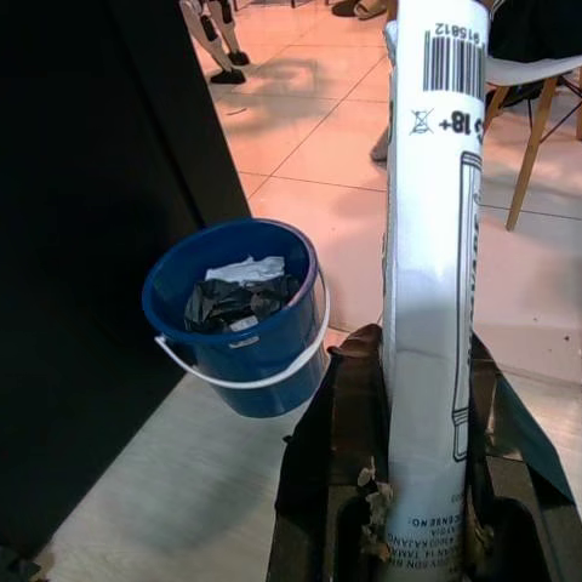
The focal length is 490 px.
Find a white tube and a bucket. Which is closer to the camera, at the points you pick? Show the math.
White tube: at (434, 163), depth ≈ 6.7 cm
Bucket: at (264, 369), depth ≈ 79.4 cm
Compare the depths: 6.7 < 79.4
Closer: white tube
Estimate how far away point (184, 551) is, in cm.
79.0
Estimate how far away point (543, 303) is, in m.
1.046
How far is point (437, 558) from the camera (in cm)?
7.0
